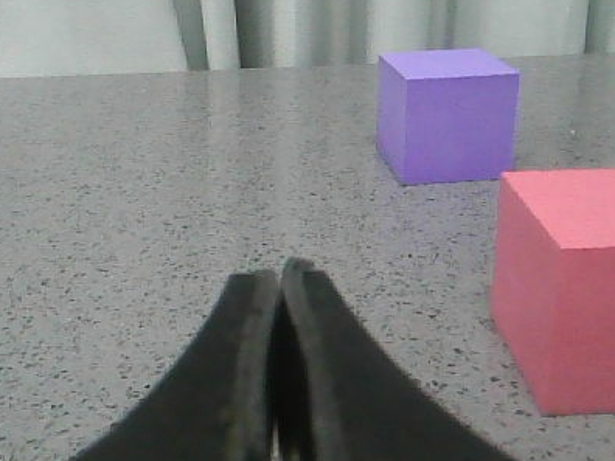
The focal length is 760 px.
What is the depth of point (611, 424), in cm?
23.5
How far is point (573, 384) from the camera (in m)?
0.236
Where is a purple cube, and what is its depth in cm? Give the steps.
Pixel: (446, 101)
Endpoints: (378, 116), (514, 116)
Apparent size = 514 - 378 = 136 px
True size ≈ 7.8 cm
Distance from the camera = focal length · true size / apparent size = 760 · 7.8 / 136 = 43.6 cm
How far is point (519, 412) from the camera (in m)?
0.241
